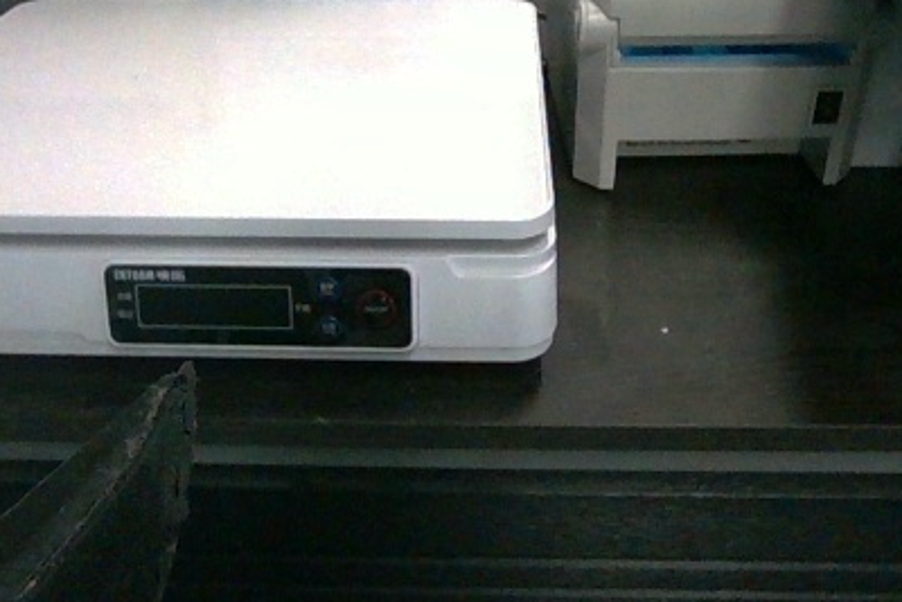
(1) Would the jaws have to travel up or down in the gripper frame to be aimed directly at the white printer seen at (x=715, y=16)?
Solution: Down
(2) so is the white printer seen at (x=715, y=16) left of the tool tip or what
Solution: No
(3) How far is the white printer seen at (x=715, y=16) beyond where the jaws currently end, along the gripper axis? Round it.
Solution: 42cm
